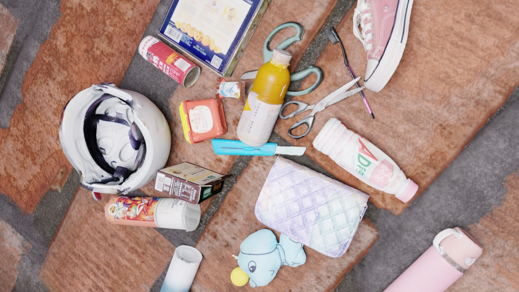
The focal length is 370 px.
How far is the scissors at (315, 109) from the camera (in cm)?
71.4
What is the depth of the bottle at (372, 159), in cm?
67.8
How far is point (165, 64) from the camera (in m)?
0.77
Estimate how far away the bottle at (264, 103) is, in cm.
71.1
